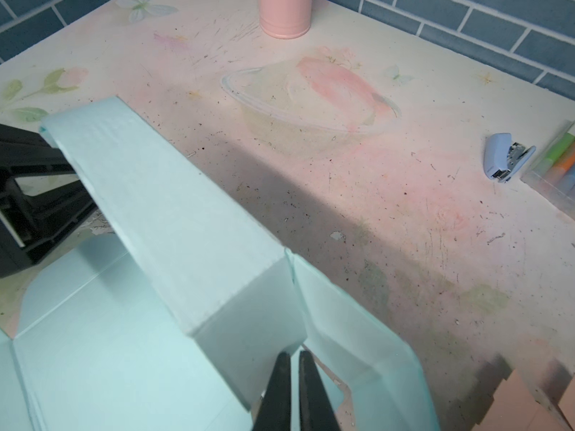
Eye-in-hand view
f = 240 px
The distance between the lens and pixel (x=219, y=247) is 9cm.
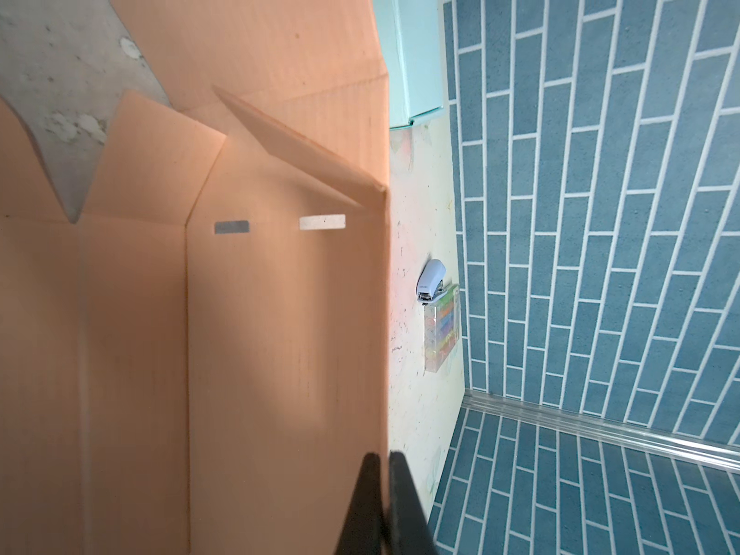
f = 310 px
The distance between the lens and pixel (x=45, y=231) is 11cm.
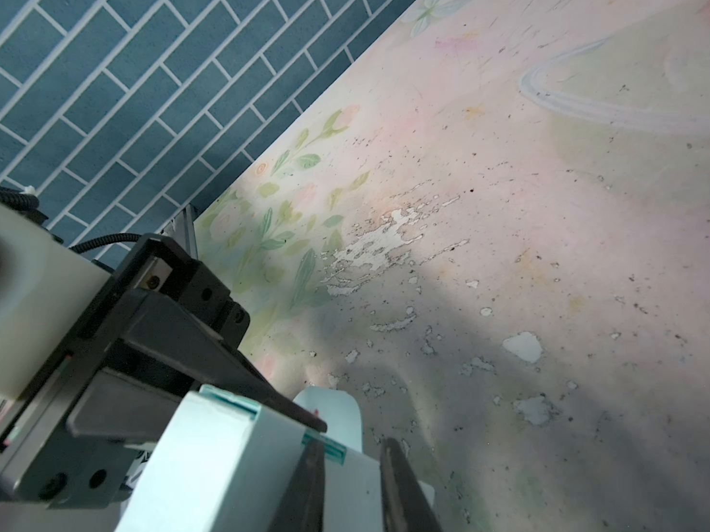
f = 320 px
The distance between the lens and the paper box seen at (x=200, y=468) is 8cm.
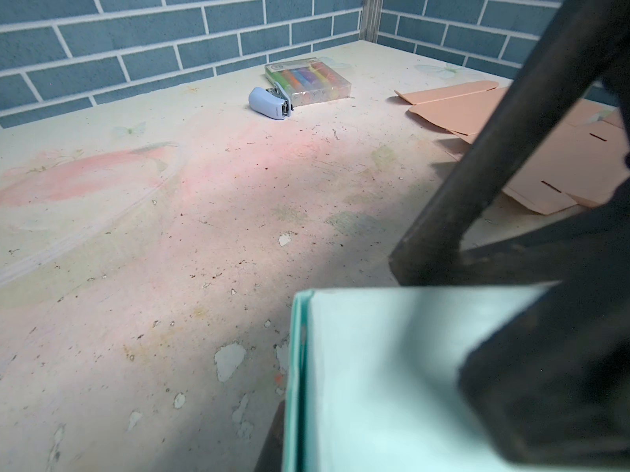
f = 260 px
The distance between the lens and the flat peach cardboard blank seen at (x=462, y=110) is 41cm.
